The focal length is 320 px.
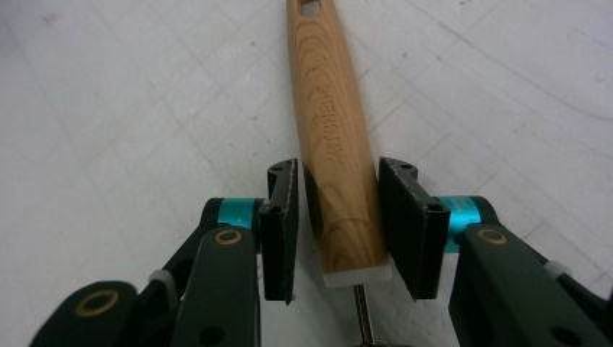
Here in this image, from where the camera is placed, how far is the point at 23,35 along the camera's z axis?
0.584ft

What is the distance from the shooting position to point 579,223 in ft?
0.300

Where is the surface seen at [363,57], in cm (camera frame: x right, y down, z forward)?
(2.2, -4.5, 12.3)

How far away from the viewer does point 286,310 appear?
105 millimetres

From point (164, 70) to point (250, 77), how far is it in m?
0.045

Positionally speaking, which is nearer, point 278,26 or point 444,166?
point 444,166

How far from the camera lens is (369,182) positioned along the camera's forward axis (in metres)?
0.087

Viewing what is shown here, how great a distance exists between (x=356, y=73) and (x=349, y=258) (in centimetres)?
7.1

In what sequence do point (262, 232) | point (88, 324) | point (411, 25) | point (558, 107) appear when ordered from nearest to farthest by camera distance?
1. point (88, 324)
2. point (262, 232)
3. point (558, 107)
4. point (411, 25)

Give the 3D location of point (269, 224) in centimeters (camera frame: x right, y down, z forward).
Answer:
(-0.8, 1.1, 6.8)

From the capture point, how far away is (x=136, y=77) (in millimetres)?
149

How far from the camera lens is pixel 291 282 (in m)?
0.078

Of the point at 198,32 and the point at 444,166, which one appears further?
the point at 198,32

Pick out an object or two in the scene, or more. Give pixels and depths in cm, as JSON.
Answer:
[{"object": "handle", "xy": [333, 138], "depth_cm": 10.1}]

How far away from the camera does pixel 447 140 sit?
0.350 feet

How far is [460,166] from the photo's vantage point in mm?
103

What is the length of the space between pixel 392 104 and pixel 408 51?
0.023 metres

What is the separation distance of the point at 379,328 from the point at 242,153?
0.079 metres
